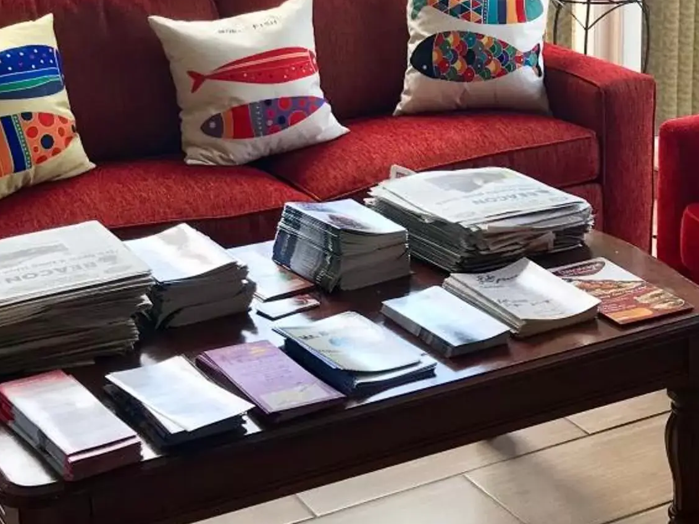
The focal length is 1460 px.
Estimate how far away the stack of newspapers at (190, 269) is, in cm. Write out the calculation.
Edges: (148, 316), (254, 284)
Physical span ~ 18.2 cm
Apparent span = sqrt((254 - 148)**2 + (316 - 284)**2) = 111 px
Depth = focal length * physical span / apparent span = 1460 * 18.2 / 111 = 239.4 cm
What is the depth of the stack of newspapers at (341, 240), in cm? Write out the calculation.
Edges: (272, 248), (409, 248)
Physical span ~ 23.9 cm
Apparent span = 409 - 272 = 137 px
Depth = focal length * physical span / apparent span = 1460 * 23.9 / 137 = 254.7 cm
